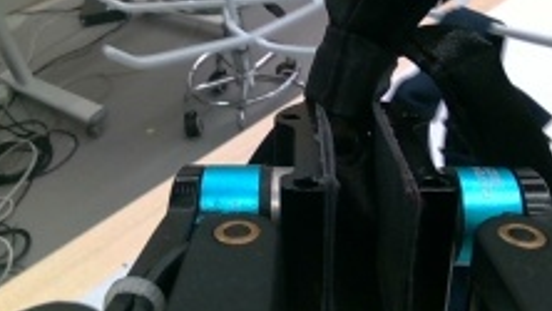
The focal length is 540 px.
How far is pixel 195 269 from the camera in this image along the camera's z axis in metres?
0.06

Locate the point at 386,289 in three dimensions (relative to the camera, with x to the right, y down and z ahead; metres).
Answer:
(0.017, 0.021, 0.086)

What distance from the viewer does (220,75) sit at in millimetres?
1643

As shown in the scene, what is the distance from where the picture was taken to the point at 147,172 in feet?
4.80

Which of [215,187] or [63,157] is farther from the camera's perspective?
[63,157]

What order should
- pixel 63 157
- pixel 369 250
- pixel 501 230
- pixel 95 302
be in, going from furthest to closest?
pixel 63 157 → pixel 95 302 → pixel 369 250 → pixel 501 230

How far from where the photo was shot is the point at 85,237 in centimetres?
44.9

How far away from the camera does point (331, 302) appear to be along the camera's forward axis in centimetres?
8.9

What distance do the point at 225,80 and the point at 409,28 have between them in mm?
1492

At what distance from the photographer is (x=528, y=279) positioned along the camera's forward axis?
0.06m

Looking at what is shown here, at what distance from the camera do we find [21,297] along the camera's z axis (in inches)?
16.11

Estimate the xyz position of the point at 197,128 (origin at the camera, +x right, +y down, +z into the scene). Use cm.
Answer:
(-22.1, -7.9, 153.9)

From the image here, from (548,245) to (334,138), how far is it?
39 millimetres

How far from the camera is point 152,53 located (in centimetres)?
191.7

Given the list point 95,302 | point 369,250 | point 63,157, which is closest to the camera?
point 369,250

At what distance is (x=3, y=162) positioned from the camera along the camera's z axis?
1.57 m

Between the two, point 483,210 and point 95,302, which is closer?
point 483,210

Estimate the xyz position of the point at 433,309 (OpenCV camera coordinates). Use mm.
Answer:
(23, 22, 79)

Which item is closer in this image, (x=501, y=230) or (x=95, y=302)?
(x=501, y=230)

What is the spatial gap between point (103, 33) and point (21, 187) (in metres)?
0.82

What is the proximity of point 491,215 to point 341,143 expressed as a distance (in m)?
0.03

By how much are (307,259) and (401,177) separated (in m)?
0.02

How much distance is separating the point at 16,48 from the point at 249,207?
71.48 inches
